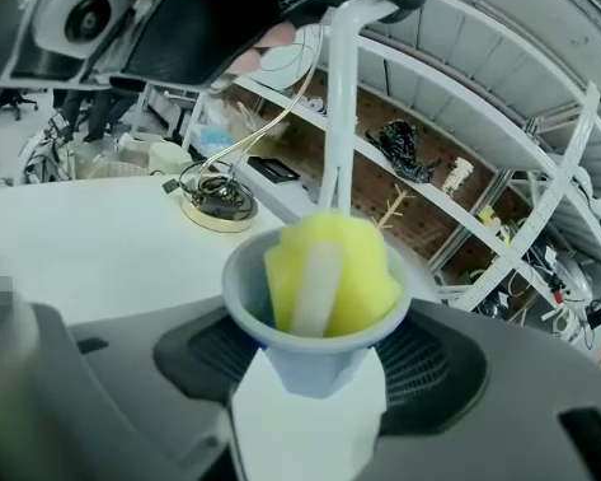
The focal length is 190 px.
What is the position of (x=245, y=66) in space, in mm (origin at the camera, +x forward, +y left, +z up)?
(68, 29, 81)

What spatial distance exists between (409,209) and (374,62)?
1.04 m

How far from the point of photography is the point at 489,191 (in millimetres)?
938

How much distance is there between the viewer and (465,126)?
27.88 inches

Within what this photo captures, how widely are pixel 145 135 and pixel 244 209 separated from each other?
2.27 meters

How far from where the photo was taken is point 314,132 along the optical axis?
144.5 cm

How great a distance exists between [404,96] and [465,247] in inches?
47.68

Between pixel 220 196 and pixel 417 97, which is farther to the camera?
pixel 417 97

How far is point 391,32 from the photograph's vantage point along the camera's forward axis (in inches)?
30.36

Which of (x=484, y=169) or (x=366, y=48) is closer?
(x=366, y=48)

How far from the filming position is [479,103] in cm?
44.6

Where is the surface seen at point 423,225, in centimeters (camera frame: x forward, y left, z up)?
(130.1, -93.9, 8.3)

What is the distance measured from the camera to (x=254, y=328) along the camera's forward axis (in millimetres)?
56

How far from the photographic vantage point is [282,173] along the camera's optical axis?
1220 millimetres

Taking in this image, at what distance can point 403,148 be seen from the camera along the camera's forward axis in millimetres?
662

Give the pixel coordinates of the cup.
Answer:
(297, 370)

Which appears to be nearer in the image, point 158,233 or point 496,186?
point 158,233

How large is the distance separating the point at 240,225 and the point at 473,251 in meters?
1.67
